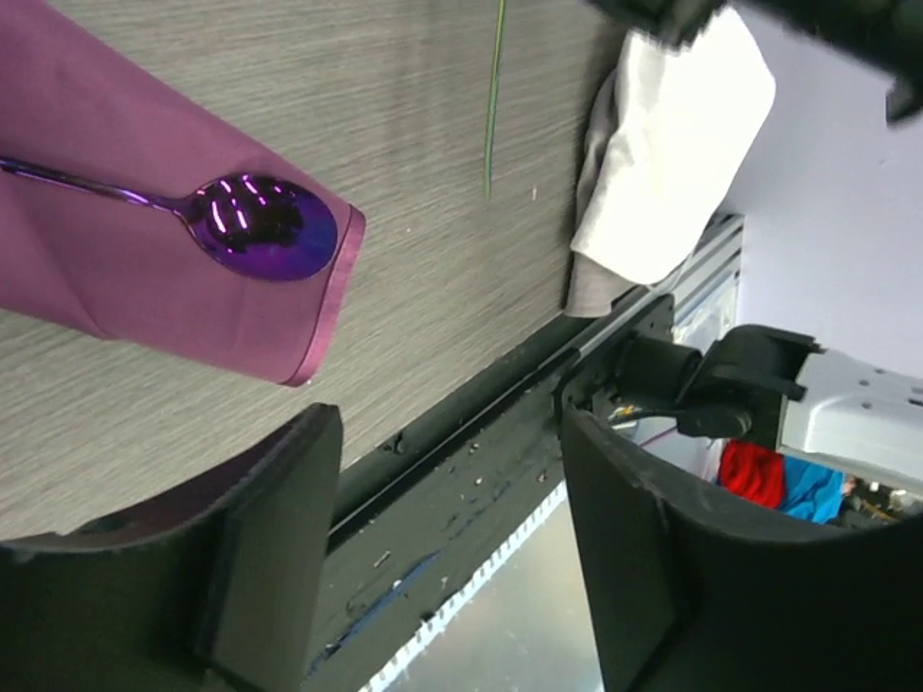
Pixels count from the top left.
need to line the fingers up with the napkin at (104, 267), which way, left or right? left
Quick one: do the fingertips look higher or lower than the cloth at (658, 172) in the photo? lower
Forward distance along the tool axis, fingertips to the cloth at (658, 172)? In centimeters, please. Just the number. 28.3
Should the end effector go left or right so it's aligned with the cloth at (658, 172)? right
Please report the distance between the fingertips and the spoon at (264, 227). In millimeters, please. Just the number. 107
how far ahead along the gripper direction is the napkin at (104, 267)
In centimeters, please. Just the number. 5.5
